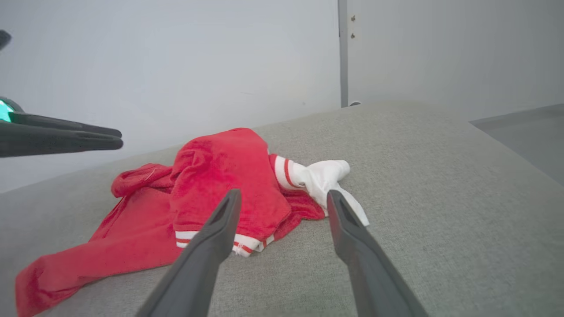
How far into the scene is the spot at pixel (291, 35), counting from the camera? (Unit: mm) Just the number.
498

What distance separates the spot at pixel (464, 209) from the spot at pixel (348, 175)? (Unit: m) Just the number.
0.119

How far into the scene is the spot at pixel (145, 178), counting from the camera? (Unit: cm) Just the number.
29.6

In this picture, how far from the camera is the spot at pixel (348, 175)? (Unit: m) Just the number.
0.271

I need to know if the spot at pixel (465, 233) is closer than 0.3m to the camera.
Yes

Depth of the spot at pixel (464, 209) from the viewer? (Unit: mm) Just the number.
212

